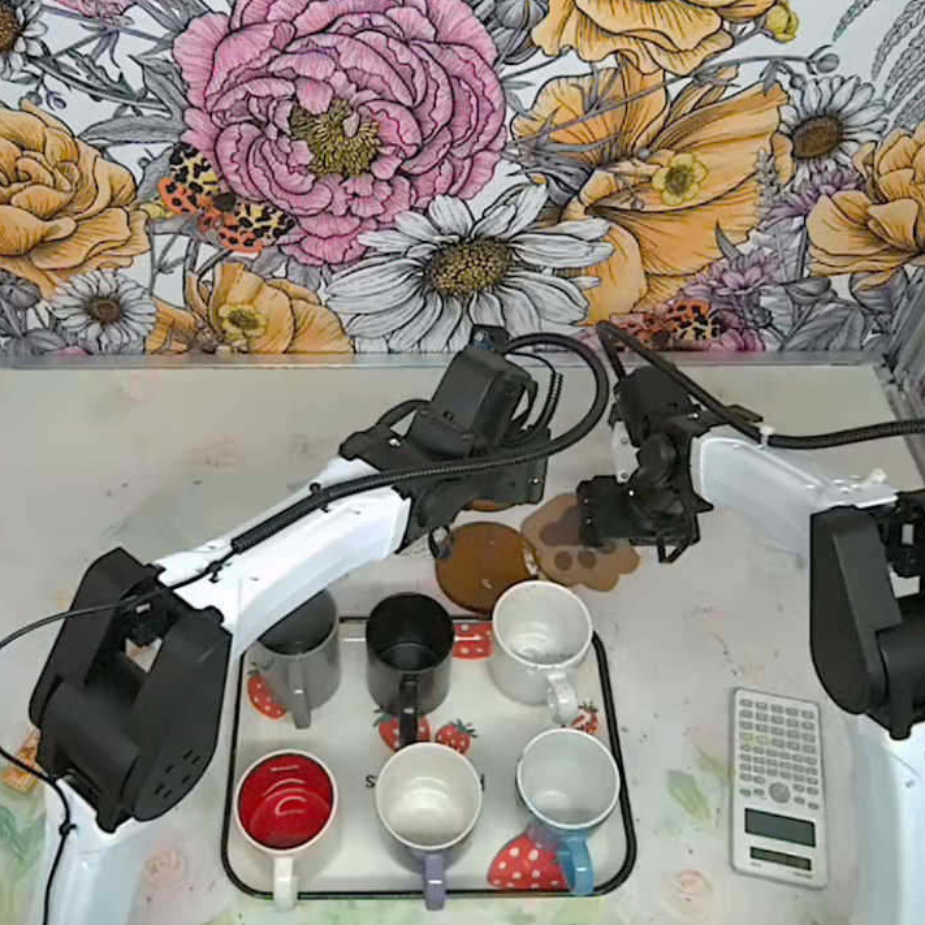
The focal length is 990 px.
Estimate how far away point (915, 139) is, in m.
1.06
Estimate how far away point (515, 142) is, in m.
1.06
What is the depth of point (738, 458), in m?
0.74
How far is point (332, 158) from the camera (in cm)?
107.7
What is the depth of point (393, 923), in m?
0.82
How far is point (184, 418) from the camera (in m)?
1.28
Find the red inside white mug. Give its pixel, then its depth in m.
(285, 802), 0.860 m
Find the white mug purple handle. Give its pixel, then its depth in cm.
(427, 796), 87.8 cm
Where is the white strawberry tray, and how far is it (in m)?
(482, 787), 0.803 m
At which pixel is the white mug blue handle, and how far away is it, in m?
(566, 778), 0.865 m
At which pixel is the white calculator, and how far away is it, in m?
(779, 805), 0.868 m
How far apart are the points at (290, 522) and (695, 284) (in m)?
0.79
